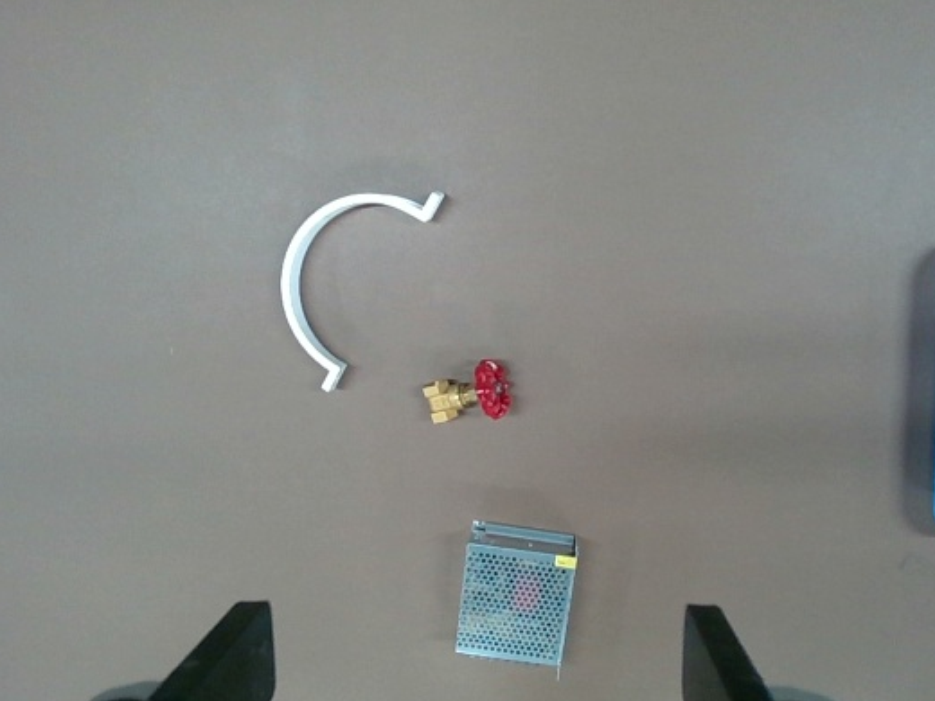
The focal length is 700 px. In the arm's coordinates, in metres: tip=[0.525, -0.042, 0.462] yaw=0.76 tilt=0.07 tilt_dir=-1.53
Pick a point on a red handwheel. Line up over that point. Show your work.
Red handwheel: pixel (493, 381)
Spot straight below the gripper: (534, 375)
Offset right in the image ≈ -0.034 m
Offset up in the image ≈ 0.001 m
Image right, in the arm's axes = (cos(yaw), sin(yaw)) = (cos(0.76), sin(0.76)) = (0.725, 0.689)
Image up, in the arm's axes = (-sin(yaw), cos(yaw)) = (-0.689, 0.725)
Move = offset right × image right + offset up × image up = -0.034 × (0.725, 0.689) + 0.001 × (-0.689, 0.725) = (-0.025, -0.023) m
Target = tip + move = (0.525, -0.042) + (-0.025, -0.023) = (0.500, -0.065) m
Length of the move = √((-0.025)² + (-0.023)²) = 0.034 m
Already lined up (within 0.02 m)? 0.034 ≥ 0.02, so no
